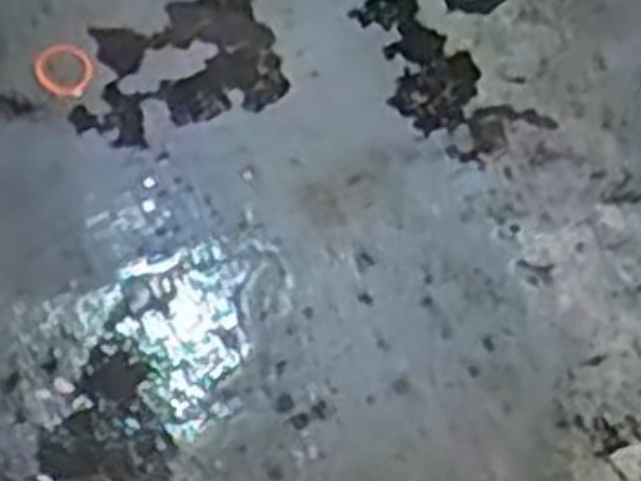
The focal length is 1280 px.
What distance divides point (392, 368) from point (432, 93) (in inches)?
7.69

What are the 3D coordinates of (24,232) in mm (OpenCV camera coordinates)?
(-181, -4, 815)

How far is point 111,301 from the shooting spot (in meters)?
0.786

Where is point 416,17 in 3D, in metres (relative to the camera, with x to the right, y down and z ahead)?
(0.065, -0.151, 0.871)

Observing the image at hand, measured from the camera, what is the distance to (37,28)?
0.888m

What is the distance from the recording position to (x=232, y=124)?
0.844 m

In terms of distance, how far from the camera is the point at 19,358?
775mm

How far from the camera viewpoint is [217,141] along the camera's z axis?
2.751 feet

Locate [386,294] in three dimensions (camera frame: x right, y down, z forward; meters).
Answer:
(0.041, 0.033, 0.778)

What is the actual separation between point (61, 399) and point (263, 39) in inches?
10.85

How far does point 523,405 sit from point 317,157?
0.209 m

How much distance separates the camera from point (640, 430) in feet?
2.386

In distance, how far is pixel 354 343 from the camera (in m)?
0.762

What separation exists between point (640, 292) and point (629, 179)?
0.257ft

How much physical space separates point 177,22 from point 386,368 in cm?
28.7

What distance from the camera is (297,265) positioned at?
2.589 feet

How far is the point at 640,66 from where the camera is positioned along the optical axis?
2.706 ft

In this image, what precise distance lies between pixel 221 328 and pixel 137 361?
0.052 meters
